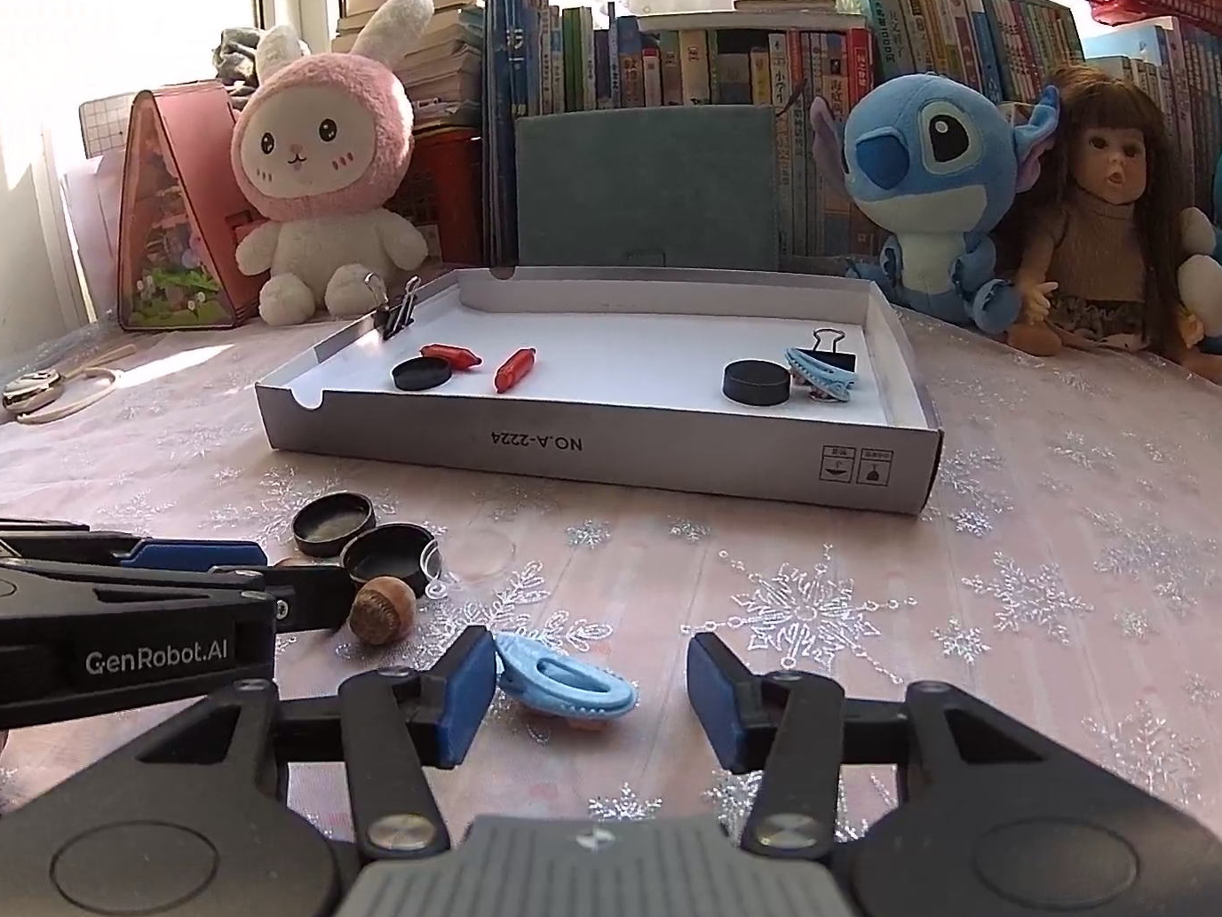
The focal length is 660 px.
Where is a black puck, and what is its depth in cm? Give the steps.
Pixel: (750, 383)
Endpoints: (723, 383), (790, 383)
Apparent span = 790 - 723 = 67 px
Actual span ≈ 3.3 cm
Distance from the camera = focal length · actual span / apparent span = 660 · 3.3 / 67 = 32.5 cm
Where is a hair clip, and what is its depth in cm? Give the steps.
Pixel: (543, 680)
Endpoints: (545, 713), (569, 657)
Apparent span = √((569 - 545)² + (713 - 657)²) = 61 px
Actual span ≈ 1.5 cm
Distance from the camera = focal length · actual span / apparent span = 660 · 1.5 / 61 = 16.2 cm
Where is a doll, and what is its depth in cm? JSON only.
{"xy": [1091, 243], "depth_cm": 37.0}
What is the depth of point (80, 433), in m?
0.350
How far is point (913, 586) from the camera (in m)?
0.199
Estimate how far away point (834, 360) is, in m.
0.325
